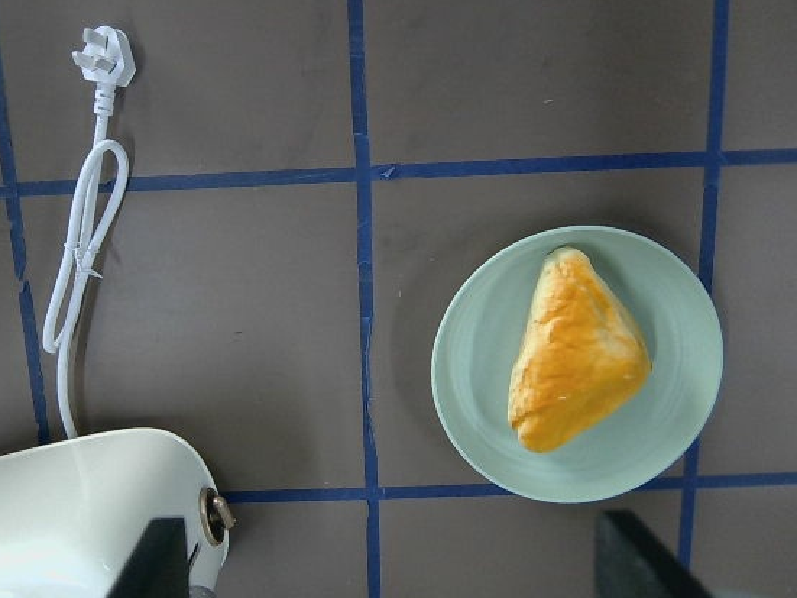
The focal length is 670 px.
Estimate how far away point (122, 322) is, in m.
0.483
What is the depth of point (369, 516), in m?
0.510
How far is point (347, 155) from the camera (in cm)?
45.5
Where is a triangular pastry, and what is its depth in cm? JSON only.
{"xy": [583, 364], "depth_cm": 42.9}
